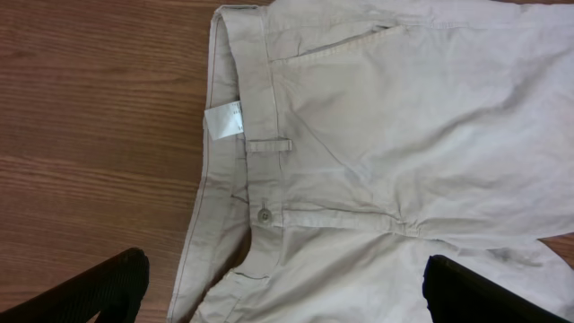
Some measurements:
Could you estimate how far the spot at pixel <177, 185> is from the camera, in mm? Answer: Around 359 millimeters
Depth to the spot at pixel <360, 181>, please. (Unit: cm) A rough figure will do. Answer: Around 37 centimeters
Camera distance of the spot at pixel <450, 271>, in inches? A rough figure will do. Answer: Around 3 inches
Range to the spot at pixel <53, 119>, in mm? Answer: Around 343 millimeters
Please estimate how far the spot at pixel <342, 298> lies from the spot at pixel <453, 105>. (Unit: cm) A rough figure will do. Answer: Around 29 centimeters
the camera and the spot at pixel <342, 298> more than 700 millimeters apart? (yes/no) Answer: No
